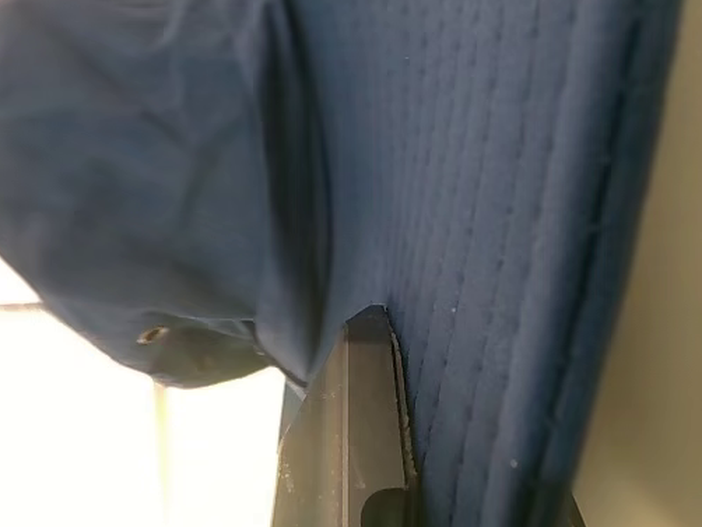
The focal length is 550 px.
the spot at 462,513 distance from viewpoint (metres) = 0.059
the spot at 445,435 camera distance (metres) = 0.064
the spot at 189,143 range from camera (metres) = 0.157
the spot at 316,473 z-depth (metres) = 0.063
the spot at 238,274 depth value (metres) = 0.165
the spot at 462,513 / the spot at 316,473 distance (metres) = 0.017
